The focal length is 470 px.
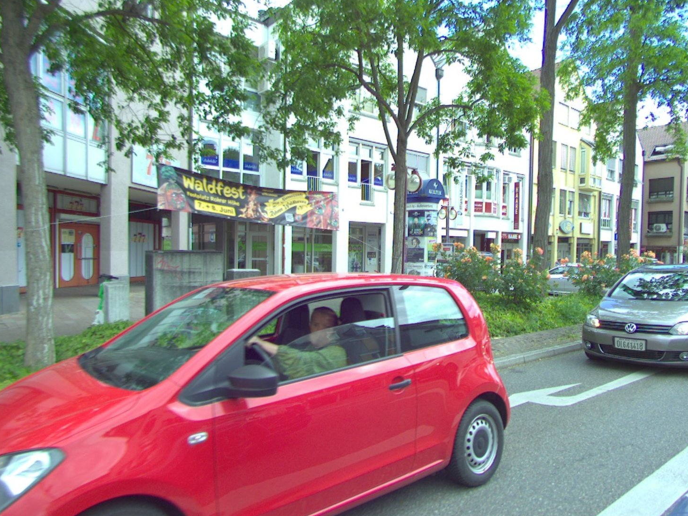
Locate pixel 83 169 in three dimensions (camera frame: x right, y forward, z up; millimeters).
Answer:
(-7125, 12564, 2337)

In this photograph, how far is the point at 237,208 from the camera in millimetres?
6691

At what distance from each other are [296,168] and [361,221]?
474 cm

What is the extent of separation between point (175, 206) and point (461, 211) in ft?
76.7

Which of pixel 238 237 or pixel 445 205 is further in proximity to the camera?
pixel 238 237

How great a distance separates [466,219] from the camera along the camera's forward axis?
2848 centimetres

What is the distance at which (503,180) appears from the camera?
30.9 meters

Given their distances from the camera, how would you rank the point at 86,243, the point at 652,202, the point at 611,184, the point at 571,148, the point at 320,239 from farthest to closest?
the point at 652,202, the point at 611,184, the point at 571,148, the point at 320,239, the point at 86,243

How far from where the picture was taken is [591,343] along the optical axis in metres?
7.39

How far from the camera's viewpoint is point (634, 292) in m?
8.11

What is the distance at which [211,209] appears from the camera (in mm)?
6375

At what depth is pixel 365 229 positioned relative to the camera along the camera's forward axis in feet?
87.4

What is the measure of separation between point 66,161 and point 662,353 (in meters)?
13.3

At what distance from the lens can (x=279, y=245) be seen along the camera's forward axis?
1985 cm

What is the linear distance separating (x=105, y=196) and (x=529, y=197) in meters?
27.7

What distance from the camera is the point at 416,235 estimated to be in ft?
52.7

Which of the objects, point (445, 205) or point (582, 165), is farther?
point (582, 165)

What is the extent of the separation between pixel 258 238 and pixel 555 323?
66.6ft

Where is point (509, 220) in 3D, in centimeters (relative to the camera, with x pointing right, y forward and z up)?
(1086, 3159, 236)

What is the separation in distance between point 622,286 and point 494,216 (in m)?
21.8

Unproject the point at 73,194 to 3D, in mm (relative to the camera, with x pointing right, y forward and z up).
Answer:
(-9575, 16214, 2171)

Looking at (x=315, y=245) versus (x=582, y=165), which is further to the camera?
(x=582, y=165)

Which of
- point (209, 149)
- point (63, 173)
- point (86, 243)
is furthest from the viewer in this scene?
point (86, 243)
